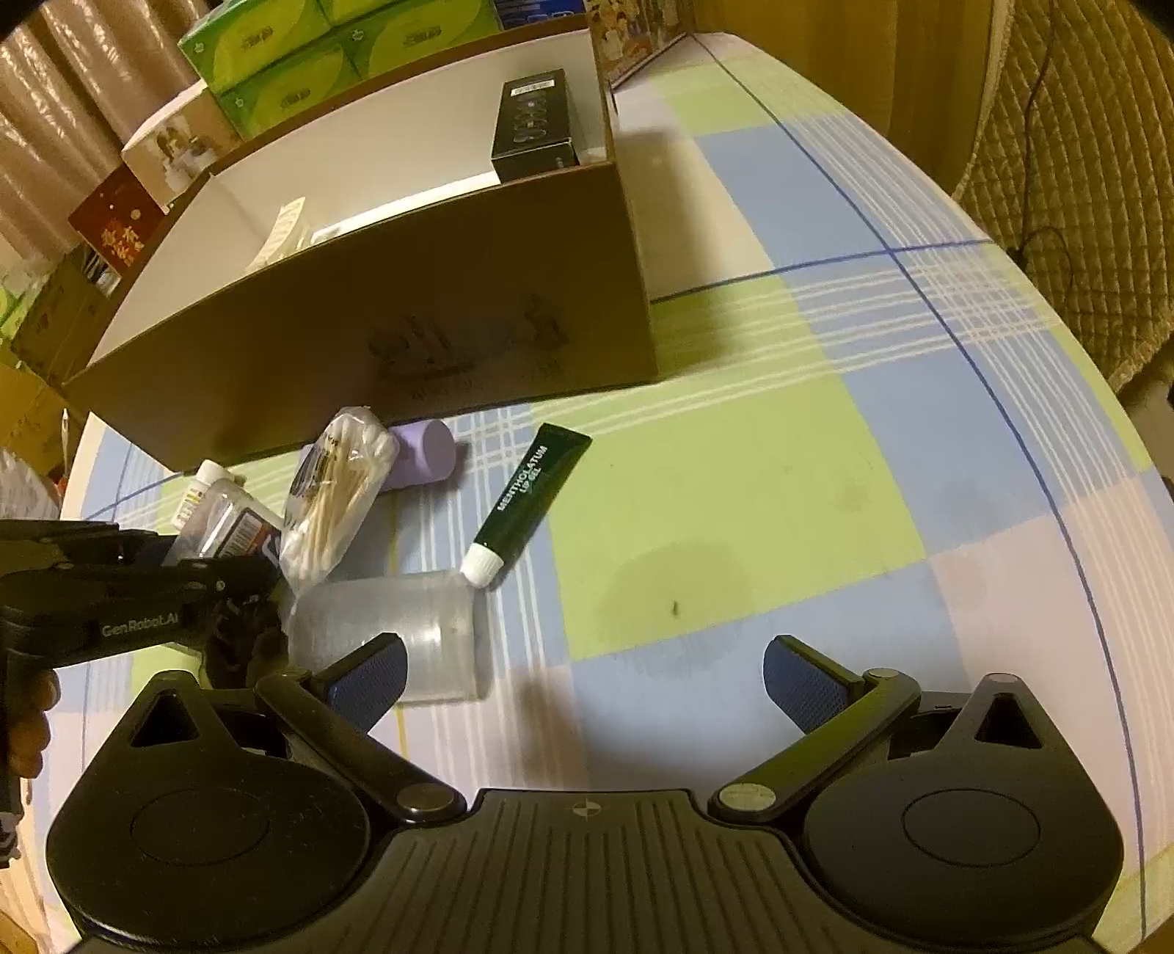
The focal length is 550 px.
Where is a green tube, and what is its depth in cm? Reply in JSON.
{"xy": [529, 500], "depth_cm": 23.1}
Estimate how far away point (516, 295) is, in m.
0.201
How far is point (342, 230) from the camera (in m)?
0.396
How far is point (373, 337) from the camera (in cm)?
21.7
